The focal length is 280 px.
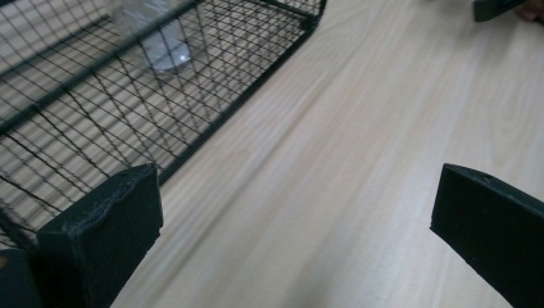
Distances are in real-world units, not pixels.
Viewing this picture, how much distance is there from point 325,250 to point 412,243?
0.191ft

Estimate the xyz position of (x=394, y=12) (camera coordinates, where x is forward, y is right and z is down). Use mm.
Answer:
(329, 145, -169)

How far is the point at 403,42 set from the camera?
29.7cm

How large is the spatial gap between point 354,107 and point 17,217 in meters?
0.267

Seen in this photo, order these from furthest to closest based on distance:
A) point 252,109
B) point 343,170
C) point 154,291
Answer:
point 252,109 > point 343,170 > point 154,291

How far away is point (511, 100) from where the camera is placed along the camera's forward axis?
0.250 m

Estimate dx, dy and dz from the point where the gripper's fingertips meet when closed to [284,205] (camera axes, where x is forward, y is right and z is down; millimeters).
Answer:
(84, -1, 29)

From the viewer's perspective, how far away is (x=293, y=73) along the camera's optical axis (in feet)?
0.892

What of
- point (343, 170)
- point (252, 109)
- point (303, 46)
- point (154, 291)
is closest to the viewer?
point (154, 291)

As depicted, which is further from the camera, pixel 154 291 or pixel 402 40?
pixel 402 40

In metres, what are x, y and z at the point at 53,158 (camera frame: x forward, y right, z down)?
(0.213, -0.169, 0.003)

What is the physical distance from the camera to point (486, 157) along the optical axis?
8.58 inches

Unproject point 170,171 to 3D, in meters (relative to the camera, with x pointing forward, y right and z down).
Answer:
(0.207, -0.076, 0.013)

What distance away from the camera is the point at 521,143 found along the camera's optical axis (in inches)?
8.84

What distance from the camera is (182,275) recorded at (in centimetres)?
17.3

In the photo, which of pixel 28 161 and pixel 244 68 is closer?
pixel 28 161

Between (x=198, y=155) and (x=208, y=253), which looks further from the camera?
(x=198, y=155)

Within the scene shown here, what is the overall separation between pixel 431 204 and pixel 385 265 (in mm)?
58

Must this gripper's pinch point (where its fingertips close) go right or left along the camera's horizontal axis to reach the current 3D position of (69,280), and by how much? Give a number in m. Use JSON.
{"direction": "left", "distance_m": 0.049}

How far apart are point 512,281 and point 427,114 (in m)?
0.203

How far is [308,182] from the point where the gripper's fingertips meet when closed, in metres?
0.096

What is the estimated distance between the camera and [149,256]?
179mm

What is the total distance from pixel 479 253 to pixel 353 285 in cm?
10.9

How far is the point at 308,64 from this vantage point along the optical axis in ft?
0.914

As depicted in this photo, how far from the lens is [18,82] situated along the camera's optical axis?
26.0 centimetres

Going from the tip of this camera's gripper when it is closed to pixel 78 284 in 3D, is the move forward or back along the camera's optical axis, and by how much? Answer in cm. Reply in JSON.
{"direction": "back", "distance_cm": 6.0}

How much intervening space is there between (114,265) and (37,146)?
218 mm
